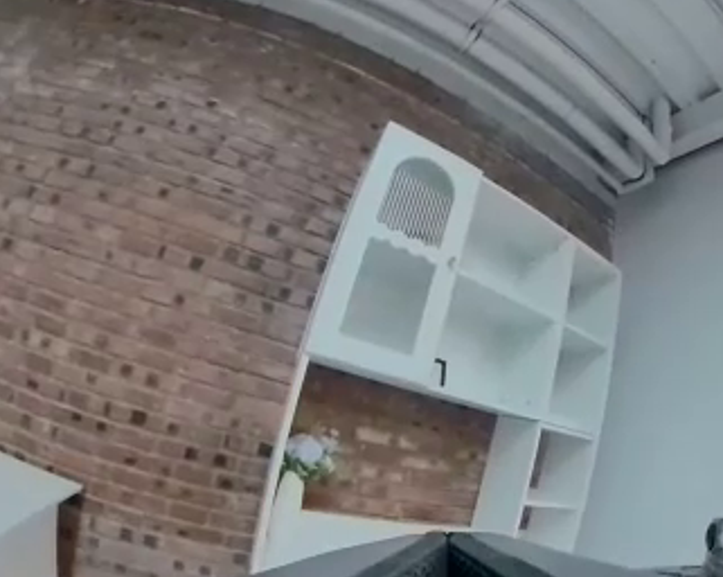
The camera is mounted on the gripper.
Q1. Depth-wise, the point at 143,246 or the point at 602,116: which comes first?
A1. the point at 143,246

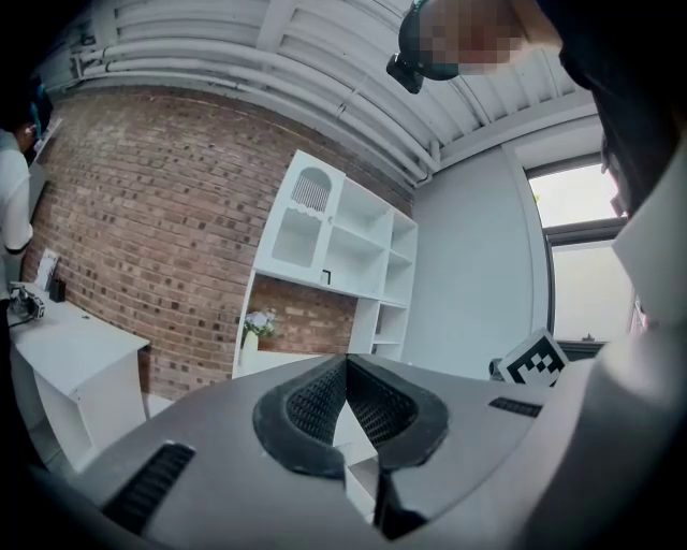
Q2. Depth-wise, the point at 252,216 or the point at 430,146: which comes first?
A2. the point at 252,216

